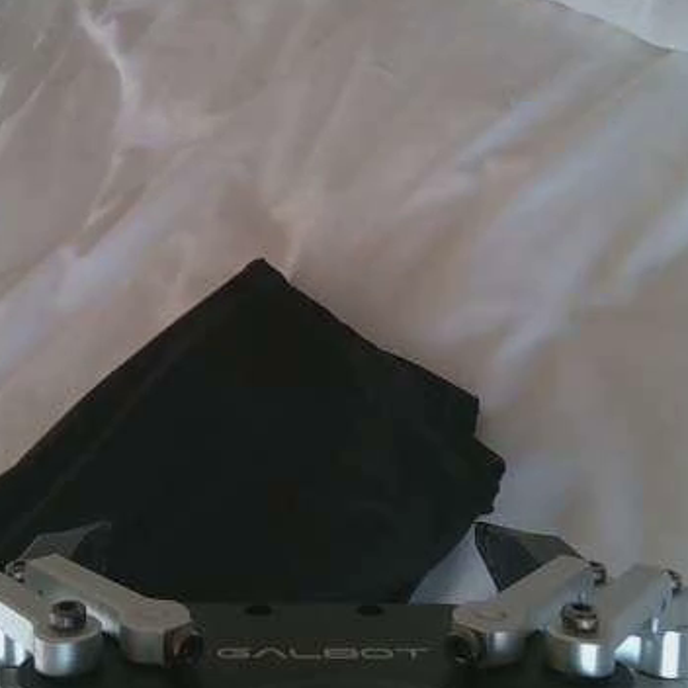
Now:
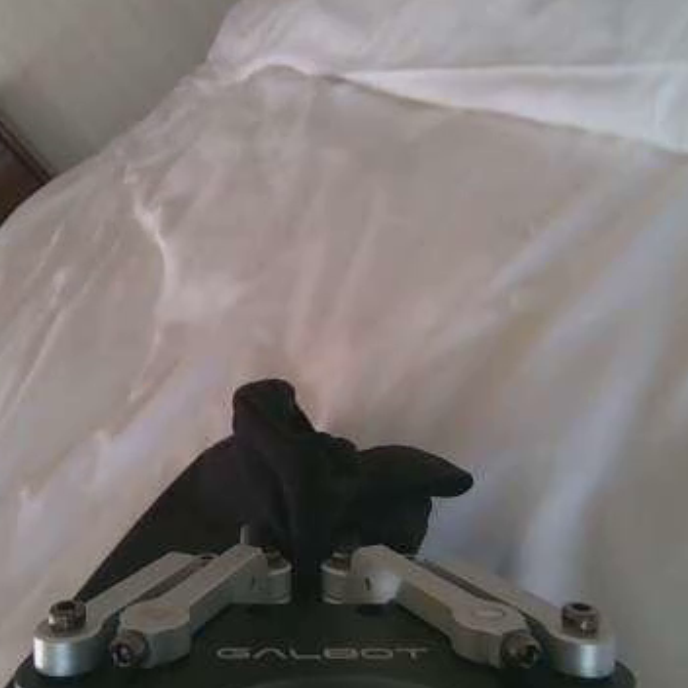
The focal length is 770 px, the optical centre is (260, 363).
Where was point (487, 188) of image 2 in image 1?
[471, 53]
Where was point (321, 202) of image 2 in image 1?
[297, 41]
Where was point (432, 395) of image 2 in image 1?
[406, 244]
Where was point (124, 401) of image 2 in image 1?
[84, 220]
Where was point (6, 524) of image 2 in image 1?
out of view
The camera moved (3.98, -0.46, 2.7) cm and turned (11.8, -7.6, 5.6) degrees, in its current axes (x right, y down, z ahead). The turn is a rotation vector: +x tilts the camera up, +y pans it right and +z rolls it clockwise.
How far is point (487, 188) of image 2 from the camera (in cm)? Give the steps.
In image 1: (471, 53)
Lens distortion: small
With the camera's turn undone = (471, 53) rotated by (-11.8, 7.6, -5.6) degrees = (545, 193)
Disparity in x = 545 − 487 = 58 px
Pixels from centre = 545 − 260 = 285 px
Depth = (focal length × move right − pixels from centre × move ahead) ÷ disparity = (770 × 3.98 − 285 × 2.7) ÷ 58 = (3064.6 − 769.5) ÷ 58 = 2295.1 ÷ 58 = 39.6 cm
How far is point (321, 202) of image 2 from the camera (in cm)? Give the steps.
In image 1: (297, 41)
Lens distortion: small
With the camera's turn undone = (297, 41) rotated by (-11.8, 7.6, -5.6) degrees = (373, 205)
Disparity in x = 373 − 321 = 52 px
Pixels from centre = 373 − 260 = 113 px
Depth = (focal length × move right − pixels from centre × move ahead) ÷ disparity = (770 × 3.98 − 113 × 2.7) ÷ 52 = (3064.6 − 305.1) ÷ 52 = 2759.5 ÷ 52 = 53.1 cm
